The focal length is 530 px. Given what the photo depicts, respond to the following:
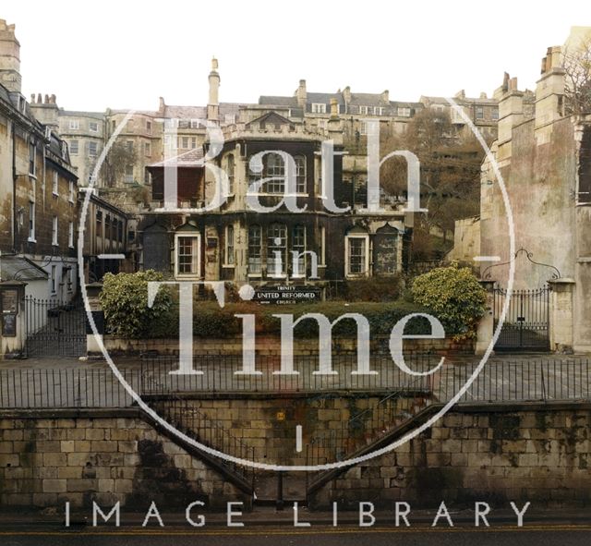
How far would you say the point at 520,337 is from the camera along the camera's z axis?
18312 mm

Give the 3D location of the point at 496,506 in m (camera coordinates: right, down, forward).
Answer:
(4.32, 5.03, 11.41)

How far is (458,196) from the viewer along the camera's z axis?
137 ft

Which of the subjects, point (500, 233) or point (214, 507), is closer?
point (214, 507)

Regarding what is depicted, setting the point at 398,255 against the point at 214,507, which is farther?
the point at 398,255

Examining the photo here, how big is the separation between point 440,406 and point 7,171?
2006cm

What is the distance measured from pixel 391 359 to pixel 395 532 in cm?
691

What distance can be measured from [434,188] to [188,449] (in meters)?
36.5

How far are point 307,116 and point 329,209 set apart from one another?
3781 cm

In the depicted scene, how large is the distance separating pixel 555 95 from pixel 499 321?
8.86m

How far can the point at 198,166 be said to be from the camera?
91.5 feet

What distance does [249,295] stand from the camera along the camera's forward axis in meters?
24.6

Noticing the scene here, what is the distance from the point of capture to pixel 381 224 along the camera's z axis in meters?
27.2

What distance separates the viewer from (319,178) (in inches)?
1032

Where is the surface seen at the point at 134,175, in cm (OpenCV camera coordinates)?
(-1813, -1091, 5962)

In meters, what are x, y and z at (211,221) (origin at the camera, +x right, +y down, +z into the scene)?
(-4.20, -2.57, 26.31)

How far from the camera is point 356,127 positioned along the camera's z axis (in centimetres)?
6344

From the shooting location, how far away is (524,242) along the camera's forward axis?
75.4ft

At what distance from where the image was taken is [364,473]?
11.3m

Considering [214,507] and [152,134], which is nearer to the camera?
[214,507]

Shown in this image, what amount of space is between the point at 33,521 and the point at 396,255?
20526 mm

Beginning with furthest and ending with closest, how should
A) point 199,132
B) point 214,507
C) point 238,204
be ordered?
point 199,132
point 238,204
point 214,507

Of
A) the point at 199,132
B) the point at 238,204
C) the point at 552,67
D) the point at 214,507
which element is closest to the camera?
the point at 214,507
